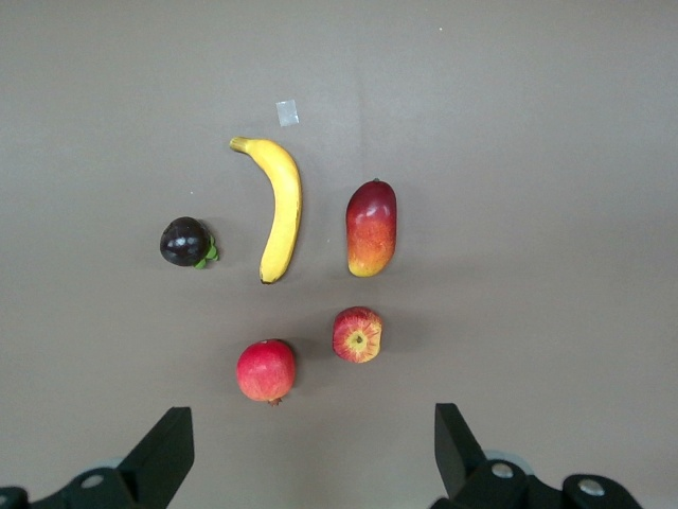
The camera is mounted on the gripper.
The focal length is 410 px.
A scanner reads this picture one horizontal line at a time, beginning with the top line. Which of the yellow banana or the red pomegranate does it reach first?
Answer: the yellow banana
After a vertical cut through the gripper's center, which piece, right or left, should I keep to hold on to the red pomegranate?
Answer: left
